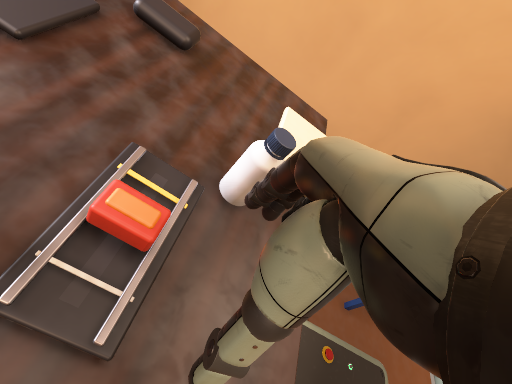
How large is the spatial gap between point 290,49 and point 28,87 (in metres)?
0.79

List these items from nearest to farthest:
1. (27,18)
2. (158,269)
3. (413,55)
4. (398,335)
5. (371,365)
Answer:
(398,335) → (158,269) → (27,18) → (413,55) → (371,365)

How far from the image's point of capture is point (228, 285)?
28.8cm

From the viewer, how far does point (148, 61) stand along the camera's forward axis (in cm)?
40.0

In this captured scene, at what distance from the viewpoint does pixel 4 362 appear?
17.7cm

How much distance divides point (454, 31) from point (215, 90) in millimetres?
738

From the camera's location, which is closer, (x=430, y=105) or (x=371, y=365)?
(x=430, y=105)

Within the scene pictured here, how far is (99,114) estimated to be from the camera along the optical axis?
1.016 ft

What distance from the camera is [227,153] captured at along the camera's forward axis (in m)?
0.39

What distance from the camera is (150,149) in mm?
323

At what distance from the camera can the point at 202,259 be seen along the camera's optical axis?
0.29 meters

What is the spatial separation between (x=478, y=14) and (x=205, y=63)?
29.61 inches

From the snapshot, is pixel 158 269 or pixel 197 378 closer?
pixel 197 378

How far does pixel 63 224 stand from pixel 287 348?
0.763ft

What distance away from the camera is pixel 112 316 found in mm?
203

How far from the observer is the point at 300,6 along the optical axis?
82.5 centimetres

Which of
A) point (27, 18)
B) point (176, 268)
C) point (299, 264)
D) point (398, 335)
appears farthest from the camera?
point (27, 18)

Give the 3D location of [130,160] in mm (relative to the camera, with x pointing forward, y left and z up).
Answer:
(278, 121, 30)

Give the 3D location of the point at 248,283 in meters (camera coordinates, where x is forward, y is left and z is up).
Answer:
(0.302, 0.008, -0.096)

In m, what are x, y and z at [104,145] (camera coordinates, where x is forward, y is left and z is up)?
(0.293, 0.154, 0.047)

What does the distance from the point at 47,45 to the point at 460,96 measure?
3.401 feet

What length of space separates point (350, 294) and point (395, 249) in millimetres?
1608

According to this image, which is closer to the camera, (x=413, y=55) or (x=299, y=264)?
(x=299, y=264)
